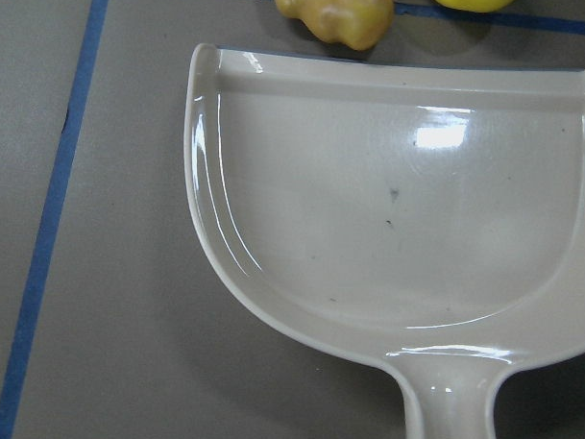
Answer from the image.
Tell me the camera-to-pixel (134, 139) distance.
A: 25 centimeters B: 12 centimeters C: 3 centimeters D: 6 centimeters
A
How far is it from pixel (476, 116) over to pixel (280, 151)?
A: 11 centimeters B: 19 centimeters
A
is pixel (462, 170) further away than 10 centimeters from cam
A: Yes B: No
A
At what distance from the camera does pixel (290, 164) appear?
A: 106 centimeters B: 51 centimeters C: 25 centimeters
C
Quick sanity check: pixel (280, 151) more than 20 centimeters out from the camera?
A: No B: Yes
B
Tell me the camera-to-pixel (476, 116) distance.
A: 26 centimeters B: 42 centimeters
A
